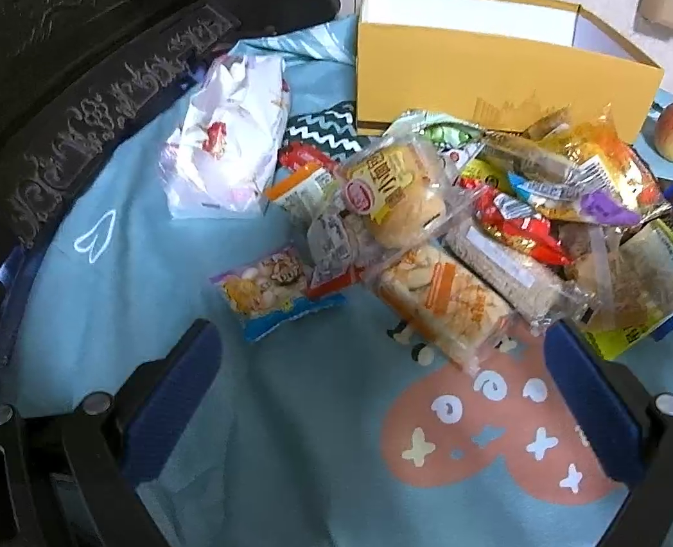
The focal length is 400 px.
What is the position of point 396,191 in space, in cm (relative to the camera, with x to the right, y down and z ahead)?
(3.6, -4.9, 23.1)

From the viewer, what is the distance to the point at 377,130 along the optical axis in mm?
377

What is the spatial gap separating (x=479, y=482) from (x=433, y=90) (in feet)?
1.06

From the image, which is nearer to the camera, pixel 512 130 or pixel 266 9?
pixel 512 130

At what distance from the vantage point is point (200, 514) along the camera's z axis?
7.22 inches

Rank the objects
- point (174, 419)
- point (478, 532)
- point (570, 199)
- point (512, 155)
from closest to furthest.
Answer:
point (174, 419), point (478, 532), point (570, 199), point (512, 155)

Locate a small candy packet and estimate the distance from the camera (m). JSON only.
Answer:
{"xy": [270, 292], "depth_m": 0.260}

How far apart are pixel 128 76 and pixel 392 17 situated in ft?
1.18

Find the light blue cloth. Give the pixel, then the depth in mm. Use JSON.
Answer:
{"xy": [125, 289], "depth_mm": 267}

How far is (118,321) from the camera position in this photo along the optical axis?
0.25 meters

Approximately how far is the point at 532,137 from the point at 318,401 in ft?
1.01

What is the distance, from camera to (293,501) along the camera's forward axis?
0.19m

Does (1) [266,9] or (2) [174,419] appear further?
(1) [266,9]

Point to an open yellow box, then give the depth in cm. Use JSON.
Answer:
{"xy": [503, 77], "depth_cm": 30.8}

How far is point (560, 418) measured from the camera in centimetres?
20.5

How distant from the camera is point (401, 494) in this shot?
0.19 meters

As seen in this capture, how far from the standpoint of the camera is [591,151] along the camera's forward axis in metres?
0.24

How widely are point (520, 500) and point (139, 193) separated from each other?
36.9cm

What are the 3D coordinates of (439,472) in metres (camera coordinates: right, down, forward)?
(0.053, 0.113, 0.195)

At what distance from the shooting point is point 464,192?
24.0 centimetres

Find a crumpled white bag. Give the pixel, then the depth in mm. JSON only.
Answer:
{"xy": [228, 135], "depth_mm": 308}
